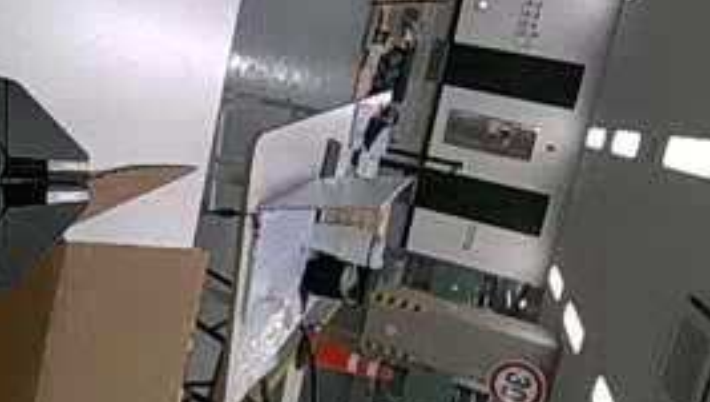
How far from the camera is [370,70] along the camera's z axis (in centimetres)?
486.4

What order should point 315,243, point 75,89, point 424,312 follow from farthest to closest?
1. point 424,312
2. point 315,243
3. point 75,89

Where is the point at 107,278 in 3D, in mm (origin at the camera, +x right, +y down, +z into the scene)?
(-111, 34, 251)

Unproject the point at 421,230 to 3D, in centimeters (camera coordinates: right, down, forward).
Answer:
(114.0, 50.4, 1018.7)

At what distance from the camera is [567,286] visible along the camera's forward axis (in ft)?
27.388

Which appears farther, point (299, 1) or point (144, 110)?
point (299, 1)

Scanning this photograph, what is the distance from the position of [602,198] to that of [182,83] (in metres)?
7.912

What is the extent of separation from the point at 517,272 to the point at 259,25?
8.203 meters

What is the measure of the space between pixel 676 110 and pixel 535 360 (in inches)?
150.10

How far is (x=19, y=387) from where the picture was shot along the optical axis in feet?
0.784

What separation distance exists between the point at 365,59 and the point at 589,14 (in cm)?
611.2

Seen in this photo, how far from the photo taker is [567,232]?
9330 mm

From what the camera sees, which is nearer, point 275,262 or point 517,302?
point 275,262

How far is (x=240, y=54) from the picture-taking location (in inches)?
101.49

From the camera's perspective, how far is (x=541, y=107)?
31.302ft

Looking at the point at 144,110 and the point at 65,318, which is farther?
the point at 144,110

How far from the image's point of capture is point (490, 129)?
975.5cm

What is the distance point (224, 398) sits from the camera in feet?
3.796

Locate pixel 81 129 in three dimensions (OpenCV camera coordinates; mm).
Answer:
(-197, -52, 400)

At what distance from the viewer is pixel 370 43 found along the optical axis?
183.58 inches

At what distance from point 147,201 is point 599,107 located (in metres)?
9.768

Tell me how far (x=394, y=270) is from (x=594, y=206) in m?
3.417

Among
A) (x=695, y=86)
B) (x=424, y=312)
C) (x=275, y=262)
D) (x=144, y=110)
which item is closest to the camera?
(x=144, y=110)
